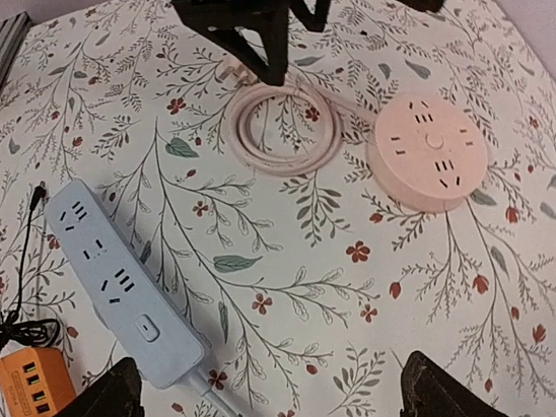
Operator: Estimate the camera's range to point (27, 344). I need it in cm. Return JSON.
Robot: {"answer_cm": 20.9}
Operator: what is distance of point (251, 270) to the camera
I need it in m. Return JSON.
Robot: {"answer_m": 0.245}
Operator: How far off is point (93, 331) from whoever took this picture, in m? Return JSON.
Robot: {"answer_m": 0.226}
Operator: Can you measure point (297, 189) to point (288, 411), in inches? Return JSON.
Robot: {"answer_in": 6.5}
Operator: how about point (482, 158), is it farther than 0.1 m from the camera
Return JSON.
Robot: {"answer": true}
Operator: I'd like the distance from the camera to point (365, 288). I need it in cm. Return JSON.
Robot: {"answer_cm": 23.9}
